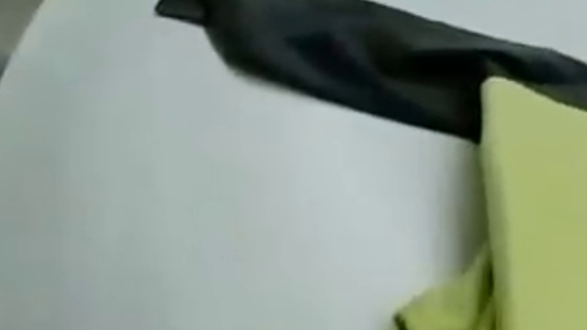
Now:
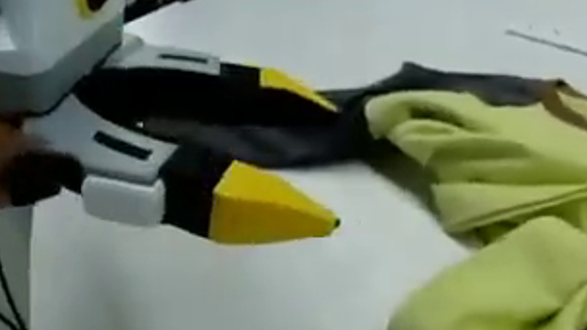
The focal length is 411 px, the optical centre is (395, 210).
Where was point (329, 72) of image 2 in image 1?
[432, 6]
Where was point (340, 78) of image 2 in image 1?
[446, 21]
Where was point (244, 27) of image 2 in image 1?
out of view
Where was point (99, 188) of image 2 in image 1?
moved
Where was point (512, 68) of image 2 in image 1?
out of view
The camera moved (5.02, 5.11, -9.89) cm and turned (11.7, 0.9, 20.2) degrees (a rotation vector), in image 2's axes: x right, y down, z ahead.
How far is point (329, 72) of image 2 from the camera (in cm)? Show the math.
Match in image 1: (432, 6)
Lens distortion: too large to triangulate
Depth by eye ≈ 43.0 cm
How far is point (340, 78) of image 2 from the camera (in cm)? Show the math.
Match in image 1: (446, 21)
Lens distortion: too large to triangulate
Depth by eye ≈ 41.2 cm
